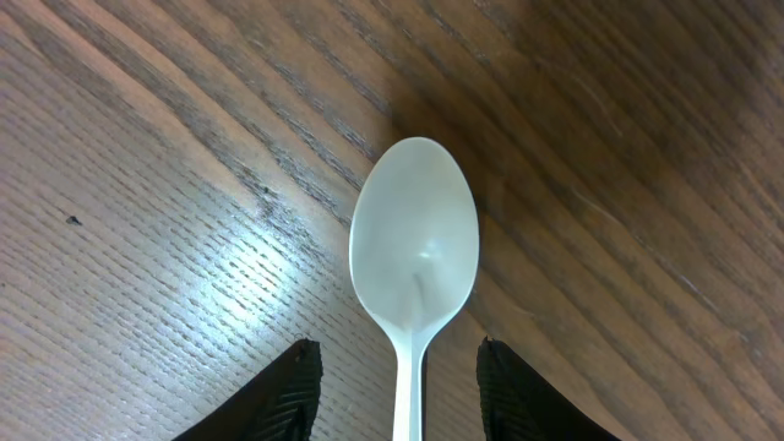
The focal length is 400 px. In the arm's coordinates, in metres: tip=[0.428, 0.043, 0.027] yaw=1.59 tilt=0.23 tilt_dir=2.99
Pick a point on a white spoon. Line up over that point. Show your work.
White spoon: pixel (415, 250)
Going straight down, the gripper lands at: (388, 313)
Gap right in the picture ≈ 0.007 m
Gap up in the picture ≈ 0.020 m
Picture right, in the arm's axes = (cos(yaw), sin(yaw)) = (cos(1.59), sin(1.59)) = (-0.019, 1.000)
Picture up, in the arm's axes = (-sin(yaw), cos(yaw)) = (-1.000, -0.019)
Move = gap right × picture right + gap up × picture up = 0.007 × (-0.019, 1.000) + 0.020 × (-1.000, -0.019) = (-0.020, 0.007) m
New position = tip + move = (0.428, 0.043) + (-0.020, 0.007) = (0.408, 0.050) m
Length of the move = √((-0.020)² + 0.007²) = 0.021 m
Lined up before the move (within 0.02 m)? 0.021 ≥ 0.02, so no
